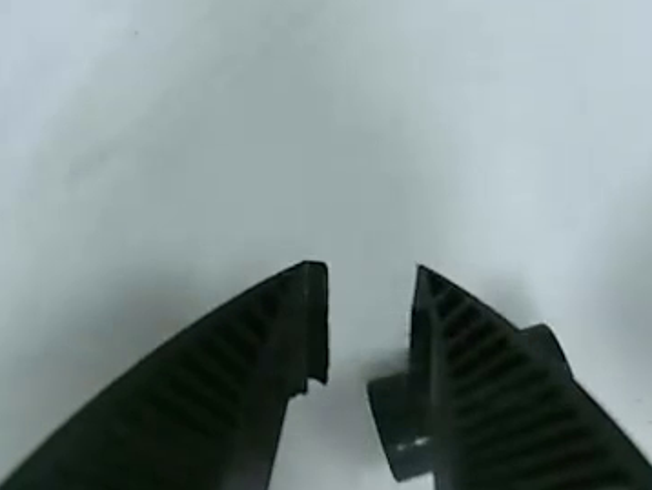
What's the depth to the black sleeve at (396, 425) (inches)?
Approximately 5.7 inches
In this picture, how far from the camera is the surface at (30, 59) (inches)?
Approximately 7.2 inches
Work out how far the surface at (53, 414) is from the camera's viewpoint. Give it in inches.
Approximately 6.6 inches
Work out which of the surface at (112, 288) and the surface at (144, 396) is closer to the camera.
The surface at (144, 396)
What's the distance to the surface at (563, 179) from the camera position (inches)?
Approximately 6.4 inches
